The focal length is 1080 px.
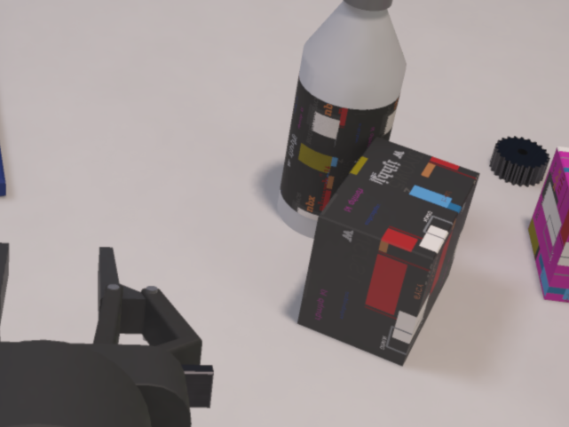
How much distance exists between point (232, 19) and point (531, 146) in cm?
28.0

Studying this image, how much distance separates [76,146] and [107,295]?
1.110 ft

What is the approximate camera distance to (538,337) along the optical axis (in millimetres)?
647

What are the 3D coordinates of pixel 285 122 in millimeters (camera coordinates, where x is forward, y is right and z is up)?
(795, 1, 67)

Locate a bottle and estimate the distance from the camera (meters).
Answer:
[342,96], 0.626 meters

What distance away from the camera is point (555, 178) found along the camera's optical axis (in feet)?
2.244

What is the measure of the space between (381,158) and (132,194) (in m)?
0.173

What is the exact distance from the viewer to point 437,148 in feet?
2.608

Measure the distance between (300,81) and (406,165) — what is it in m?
0.083

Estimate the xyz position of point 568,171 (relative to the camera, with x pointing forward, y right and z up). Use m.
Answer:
(0.666, 0.176, 0.026)

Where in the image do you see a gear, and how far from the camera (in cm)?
[519, 161], 76.6 cm

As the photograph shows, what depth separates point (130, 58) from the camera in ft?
2.745

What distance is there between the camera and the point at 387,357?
61.2 cm

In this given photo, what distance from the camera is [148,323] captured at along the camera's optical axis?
1.382 feet

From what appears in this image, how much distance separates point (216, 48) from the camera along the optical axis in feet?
2.843

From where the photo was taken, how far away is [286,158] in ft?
2.246

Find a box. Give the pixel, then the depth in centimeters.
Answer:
(385, 249), 57.1 centimeters
